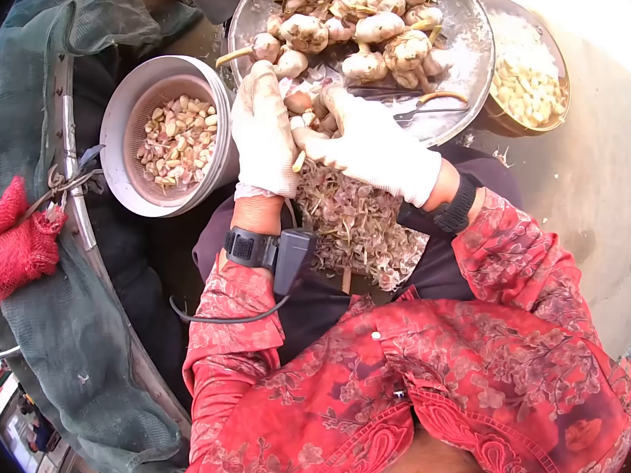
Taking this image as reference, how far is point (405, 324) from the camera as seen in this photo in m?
0.267

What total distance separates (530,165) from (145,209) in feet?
3.866

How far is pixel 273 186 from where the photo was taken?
9.27 inches

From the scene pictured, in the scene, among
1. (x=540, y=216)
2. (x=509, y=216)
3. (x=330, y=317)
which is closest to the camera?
(x=509, y=216)

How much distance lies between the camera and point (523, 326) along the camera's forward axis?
6.55 inches

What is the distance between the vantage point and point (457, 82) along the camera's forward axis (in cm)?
29.1

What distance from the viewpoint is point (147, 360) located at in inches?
13.58

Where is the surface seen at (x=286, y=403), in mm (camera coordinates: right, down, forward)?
(-30, 158, 205)

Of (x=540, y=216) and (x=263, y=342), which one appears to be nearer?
(x=263, y=342)

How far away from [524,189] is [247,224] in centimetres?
97.3

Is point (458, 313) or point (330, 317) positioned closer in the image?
point (458, 313)

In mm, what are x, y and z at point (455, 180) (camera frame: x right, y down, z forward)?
(123, -49, 199)

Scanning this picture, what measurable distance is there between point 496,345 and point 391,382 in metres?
0.104

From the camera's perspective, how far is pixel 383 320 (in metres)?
0.281

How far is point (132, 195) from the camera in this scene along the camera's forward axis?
0.439m

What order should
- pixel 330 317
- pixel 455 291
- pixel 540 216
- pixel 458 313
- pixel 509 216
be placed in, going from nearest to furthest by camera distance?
1. pixel 509 216
2. pixel 458 313
3. pixel 455 291
4. pixel 330 317
5. pixel 540 216

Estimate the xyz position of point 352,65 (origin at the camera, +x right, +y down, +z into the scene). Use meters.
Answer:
(0.046, -0.230, 0.286)

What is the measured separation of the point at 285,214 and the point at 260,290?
1.386 feet

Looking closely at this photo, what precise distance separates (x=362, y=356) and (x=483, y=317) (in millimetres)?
133

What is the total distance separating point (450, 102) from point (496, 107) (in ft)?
0.374

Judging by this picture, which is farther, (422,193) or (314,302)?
(314,302)

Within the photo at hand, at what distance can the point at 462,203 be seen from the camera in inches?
7.82

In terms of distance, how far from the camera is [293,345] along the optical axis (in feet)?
1.239
